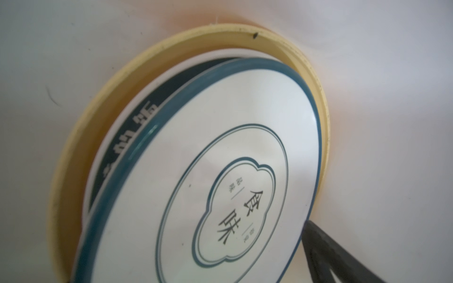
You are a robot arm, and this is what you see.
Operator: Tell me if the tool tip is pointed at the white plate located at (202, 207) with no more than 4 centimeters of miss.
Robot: Yes.
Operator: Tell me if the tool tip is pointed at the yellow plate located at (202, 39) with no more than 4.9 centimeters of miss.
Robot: No.
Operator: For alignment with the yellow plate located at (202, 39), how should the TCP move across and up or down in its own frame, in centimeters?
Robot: Left 1.0 centimeters, up 9.3 centimeters.
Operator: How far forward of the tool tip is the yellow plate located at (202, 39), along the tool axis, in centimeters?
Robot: Approximately 2.7 centimeters.
